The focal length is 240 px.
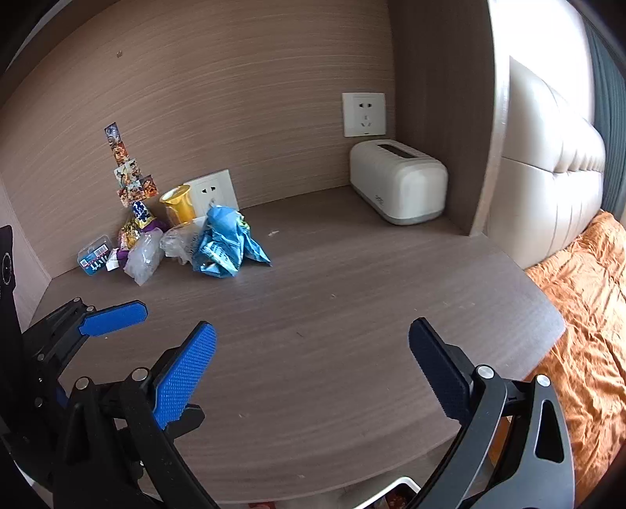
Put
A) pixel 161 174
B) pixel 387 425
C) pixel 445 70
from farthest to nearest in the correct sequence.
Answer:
pixel 161 174 → pixel 445 70 → pixel 387 425

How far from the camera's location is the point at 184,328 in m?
0.238

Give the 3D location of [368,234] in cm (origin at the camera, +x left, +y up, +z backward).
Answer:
(-8.0, 3.2, -33.4)

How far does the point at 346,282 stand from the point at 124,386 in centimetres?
24.1

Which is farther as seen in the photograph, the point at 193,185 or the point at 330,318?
the point at 193,185

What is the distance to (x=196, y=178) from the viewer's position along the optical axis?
0.370 meters

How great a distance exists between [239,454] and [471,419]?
7.01 inches

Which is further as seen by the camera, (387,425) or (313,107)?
(313,107)

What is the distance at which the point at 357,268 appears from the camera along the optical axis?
11.24 inches

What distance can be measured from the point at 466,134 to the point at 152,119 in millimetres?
479

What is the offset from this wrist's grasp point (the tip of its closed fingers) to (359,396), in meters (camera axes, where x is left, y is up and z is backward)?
(-0.038, -0.078, -0.042)

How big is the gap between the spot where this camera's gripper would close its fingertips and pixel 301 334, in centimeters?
10.3

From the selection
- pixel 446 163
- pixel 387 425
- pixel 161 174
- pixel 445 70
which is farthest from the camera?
pixel 161 174

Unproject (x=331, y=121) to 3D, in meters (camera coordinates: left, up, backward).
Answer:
(-0.033, 0.238, -0.375)

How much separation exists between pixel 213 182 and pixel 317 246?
0.218m

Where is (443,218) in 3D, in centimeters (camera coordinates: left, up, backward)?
(-21.4, 6.3, -34.8)

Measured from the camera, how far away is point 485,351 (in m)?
0.177

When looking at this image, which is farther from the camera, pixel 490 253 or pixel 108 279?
pixel 108 279

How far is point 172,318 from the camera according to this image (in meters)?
0.250

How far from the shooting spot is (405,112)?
0.359 metres

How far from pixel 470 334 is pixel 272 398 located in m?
0.199

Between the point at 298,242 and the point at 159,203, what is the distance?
0.278m

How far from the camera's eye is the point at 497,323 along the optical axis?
7.70 inches

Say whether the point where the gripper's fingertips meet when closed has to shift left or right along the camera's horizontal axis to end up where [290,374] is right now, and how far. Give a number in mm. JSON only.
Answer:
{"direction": "left", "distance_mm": 20}

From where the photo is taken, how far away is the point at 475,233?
309 mm

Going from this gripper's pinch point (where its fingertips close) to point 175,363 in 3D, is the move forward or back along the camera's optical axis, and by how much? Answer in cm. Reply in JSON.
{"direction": "back", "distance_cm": 5.8}

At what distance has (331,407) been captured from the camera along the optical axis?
167 mm
